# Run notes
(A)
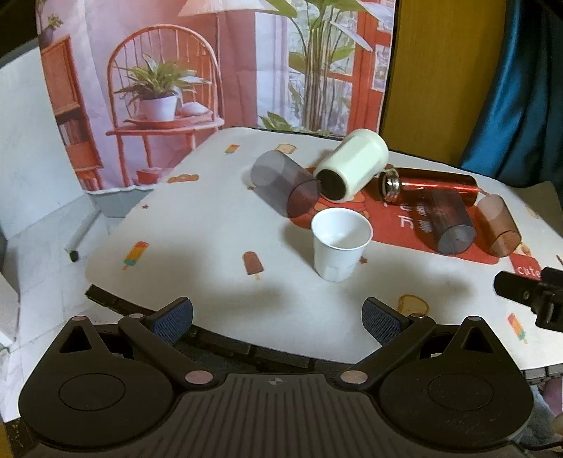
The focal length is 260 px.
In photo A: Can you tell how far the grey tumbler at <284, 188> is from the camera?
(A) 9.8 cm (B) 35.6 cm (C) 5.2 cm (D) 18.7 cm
(B) 35.6 cm

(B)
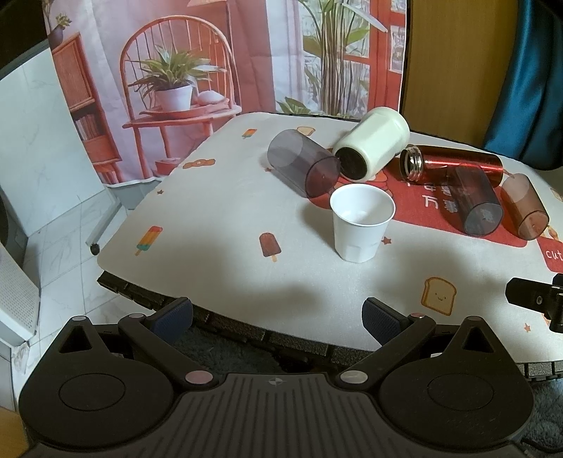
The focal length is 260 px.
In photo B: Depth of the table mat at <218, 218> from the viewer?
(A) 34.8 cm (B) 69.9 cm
(A) 34.8 cm

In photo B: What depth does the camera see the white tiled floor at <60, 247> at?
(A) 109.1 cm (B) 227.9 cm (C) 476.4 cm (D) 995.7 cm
(A) 109.1 cm

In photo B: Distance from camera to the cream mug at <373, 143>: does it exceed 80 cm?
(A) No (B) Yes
(A) No

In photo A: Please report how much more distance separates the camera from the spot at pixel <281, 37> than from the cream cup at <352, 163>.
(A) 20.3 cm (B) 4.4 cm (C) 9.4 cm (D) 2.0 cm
(A) 20.3 cm

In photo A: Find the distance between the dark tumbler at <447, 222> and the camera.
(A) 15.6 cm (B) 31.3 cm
(B) 31.3 cm

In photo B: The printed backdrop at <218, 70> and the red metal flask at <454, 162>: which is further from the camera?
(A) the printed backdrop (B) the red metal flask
(A) the printed backdrop

